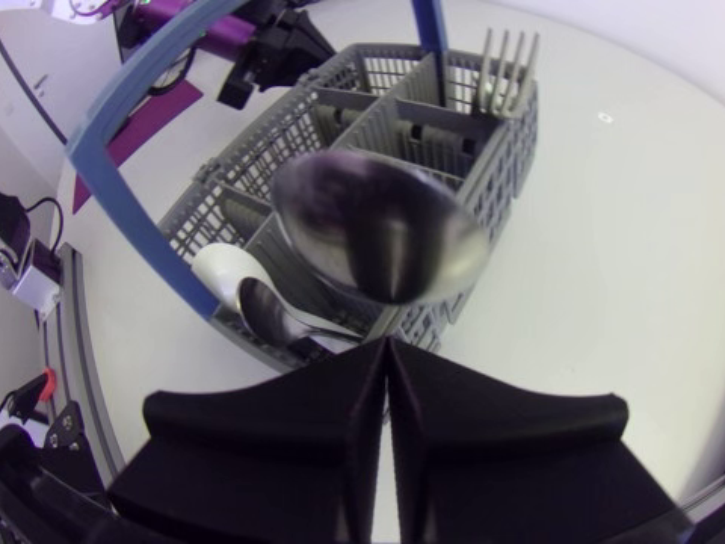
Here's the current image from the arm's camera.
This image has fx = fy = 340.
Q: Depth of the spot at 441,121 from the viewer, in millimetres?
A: 203
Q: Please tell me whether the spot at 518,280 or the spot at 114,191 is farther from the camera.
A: spot at 518,280
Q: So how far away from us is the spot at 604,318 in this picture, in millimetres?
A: 200
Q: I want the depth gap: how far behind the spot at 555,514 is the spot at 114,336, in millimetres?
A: 276
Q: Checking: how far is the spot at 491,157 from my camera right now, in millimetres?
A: 161
